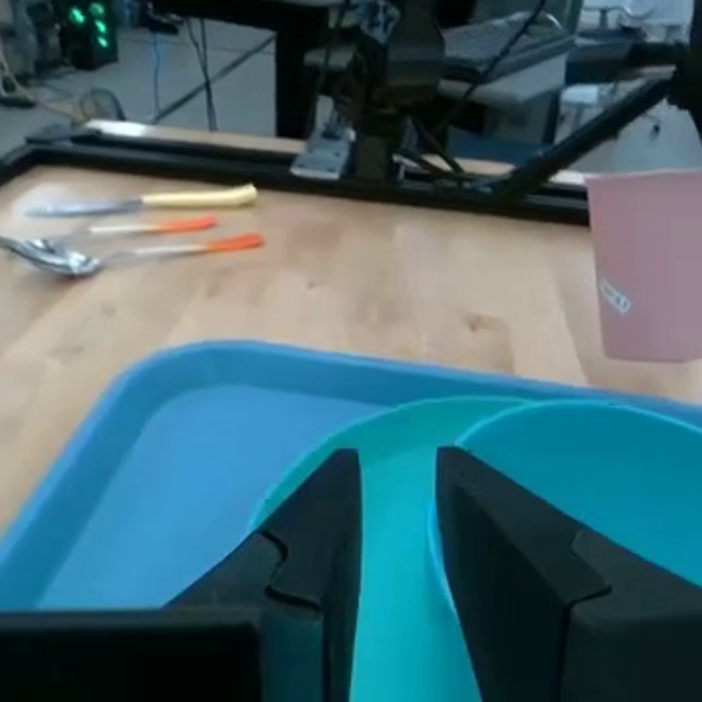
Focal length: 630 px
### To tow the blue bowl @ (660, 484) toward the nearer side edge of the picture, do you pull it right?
Yes

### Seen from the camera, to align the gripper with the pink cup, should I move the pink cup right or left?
Left

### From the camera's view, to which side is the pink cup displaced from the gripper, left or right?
Right

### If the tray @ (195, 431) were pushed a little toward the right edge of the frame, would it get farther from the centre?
No

